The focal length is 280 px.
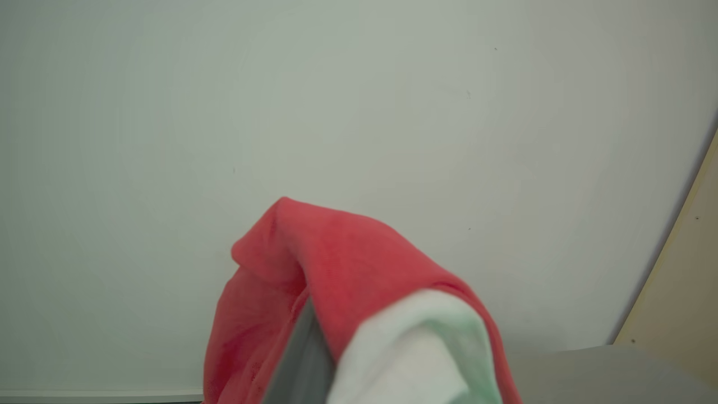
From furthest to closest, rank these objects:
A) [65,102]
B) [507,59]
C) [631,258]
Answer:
[631,258] > [507,59] > [65,102]

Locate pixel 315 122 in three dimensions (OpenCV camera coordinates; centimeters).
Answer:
(-7.7, -18.6, 49.5)

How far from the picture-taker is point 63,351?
510 mm

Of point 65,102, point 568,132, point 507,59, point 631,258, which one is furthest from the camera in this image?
point 631,258

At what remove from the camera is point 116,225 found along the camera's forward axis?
470 mm

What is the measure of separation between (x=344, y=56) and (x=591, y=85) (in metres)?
0.567

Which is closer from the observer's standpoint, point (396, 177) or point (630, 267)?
point (396, 177)

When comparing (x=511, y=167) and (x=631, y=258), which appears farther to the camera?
(x=631, y=258)

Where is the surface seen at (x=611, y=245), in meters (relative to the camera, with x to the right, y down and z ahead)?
(0.735, 0.060, 0.766)

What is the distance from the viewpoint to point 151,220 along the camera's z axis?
48.1 cm

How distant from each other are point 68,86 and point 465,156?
2.306 feet

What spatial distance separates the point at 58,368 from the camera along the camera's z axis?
516mm

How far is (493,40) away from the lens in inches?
20.37

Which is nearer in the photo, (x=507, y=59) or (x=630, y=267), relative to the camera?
(x=507, y=59)

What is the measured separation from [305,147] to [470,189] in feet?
1.200

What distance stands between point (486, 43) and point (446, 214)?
344mm

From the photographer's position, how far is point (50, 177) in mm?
425

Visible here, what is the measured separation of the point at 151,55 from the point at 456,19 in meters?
0.521

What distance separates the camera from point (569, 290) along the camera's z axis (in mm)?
779

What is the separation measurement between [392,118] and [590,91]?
0.480 meters

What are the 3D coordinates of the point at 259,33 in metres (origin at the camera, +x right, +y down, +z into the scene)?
(-0.159, -0.310, 0.436)

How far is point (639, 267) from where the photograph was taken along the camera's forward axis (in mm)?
797

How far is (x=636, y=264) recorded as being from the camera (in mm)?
792
